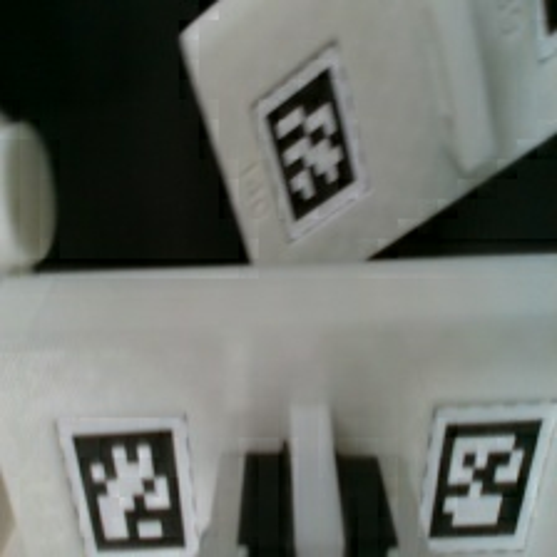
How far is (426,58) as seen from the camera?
0.344ft

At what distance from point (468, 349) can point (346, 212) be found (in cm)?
4.9

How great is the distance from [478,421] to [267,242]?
63mm

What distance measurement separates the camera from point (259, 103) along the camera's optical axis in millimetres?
109

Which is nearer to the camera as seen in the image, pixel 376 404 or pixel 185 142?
pixel 376 404

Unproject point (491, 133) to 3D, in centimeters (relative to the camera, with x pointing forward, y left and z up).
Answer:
(9.2, -4.9, 1.9)

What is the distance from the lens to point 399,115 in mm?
109

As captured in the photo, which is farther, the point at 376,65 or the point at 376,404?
the point at 376,65

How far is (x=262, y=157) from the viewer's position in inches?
4.42

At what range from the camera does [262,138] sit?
0.364 feet

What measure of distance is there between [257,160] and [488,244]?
0.252 feet

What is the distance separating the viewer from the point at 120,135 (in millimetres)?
124

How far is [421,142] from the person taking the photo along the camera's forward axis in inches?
4.32

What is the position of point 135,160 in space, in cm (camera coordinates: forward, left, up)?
(12.6, 4.7, 2.0)

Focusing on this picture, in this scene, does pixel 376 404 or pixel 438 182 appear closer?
pixel 376 404

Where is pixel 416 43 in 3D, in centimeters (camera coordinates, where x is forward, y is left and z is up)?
(10.4, -3.6, 3.4)

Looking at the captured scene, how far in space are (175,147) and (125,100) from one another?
0.054ft

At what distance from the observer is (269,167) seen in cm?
11.3

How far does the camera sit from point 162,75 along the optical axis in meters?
0.120

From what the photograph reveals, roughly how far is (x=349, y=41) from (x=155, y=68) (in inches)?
2.29

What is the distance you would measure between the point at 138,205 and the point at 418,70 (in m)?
0.089
